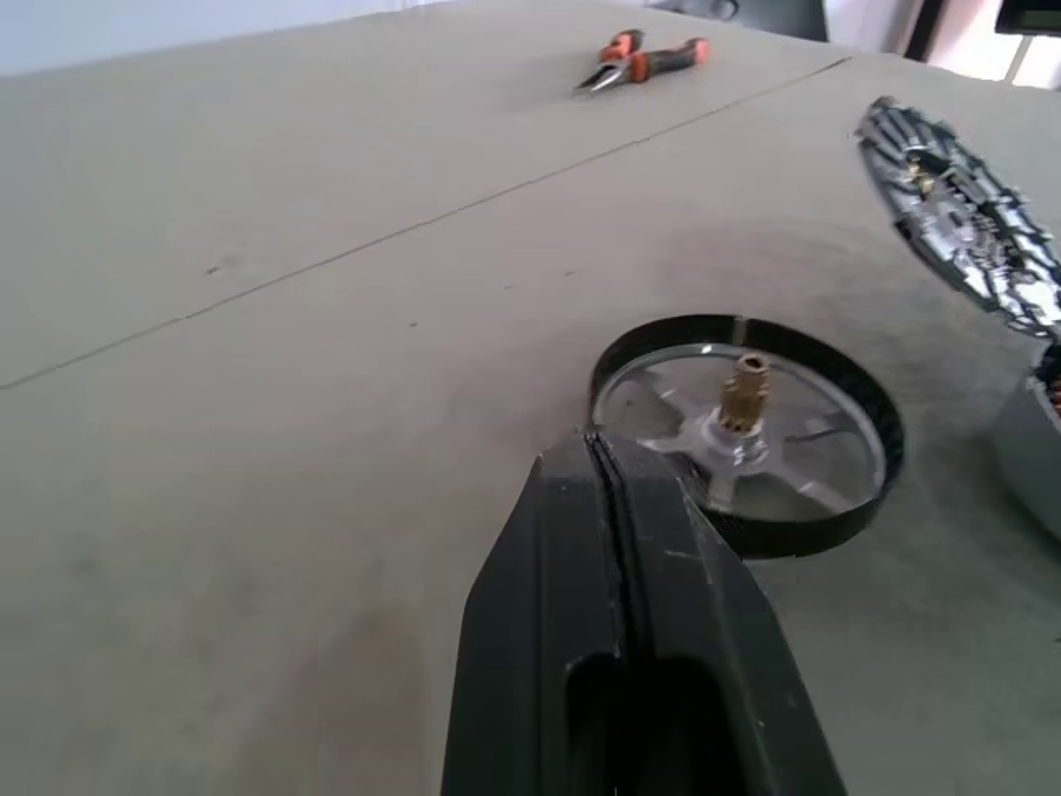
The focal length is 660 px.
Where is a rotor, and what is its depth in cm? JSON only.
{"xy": [746, 428], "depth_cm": 18.0}
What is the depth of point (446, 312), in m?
0.24
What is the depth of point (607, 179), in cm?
33.4
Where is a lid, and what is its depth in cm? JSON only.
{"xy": [962, 198], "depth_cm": 20.7}
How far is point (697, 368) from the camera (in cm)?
21.2
